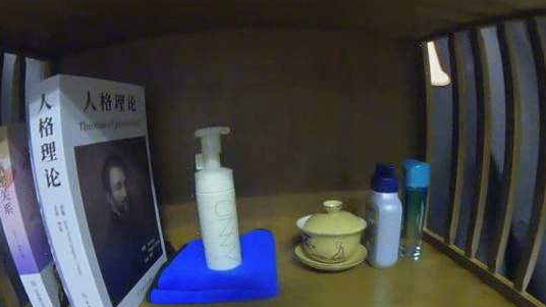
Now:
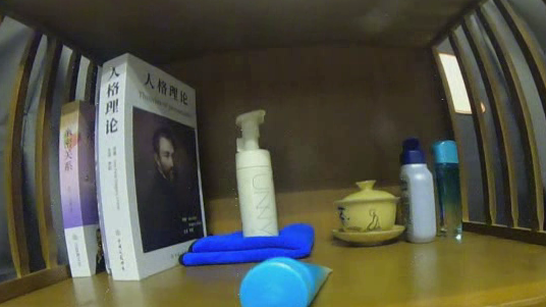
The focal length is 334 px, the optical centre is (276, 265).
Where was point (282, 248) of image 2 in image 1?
[251, 288]
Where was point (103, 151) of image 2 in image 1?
[48, 205]
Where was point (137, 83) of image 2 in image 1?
[74, 113]
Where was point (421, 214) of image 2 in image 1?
[386, 244]
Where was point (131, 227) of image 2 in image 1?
[96, 286]
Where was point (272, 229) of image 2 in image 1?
[235, 255]
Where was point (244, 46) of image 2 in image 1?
[202, 25]
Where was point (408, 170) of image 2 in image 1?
[379, 200]
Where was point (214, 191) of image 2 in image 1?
[168, 196]
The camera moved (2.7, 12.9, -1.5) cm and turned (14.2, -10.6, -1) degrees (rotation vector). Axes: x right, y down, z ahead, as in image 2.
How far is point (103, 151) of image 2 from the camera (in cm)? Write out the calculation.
In image 1: (48, 205)
Lens distortion: too large to triangulate
Depth by eye: about 27.3 cm
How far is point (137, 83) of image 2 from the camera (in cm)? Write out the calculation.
In image 1: (74, 113)
Lens distortion: too large to triangulate
Depth by eye: about 27.5 cm
